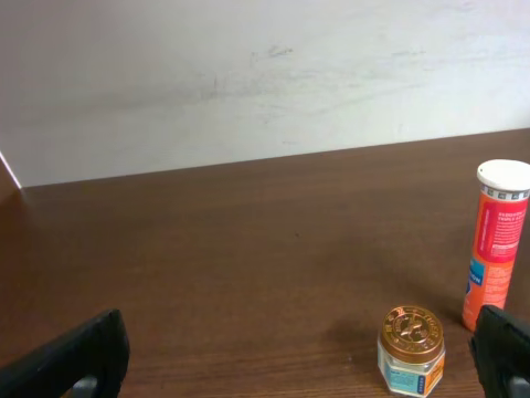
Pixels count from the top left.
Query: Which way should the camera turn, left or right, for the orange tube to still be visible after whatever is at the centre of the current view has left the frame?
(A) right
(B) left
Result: A
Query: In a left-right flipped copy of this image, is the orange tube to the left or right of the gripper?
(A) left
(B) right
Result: A
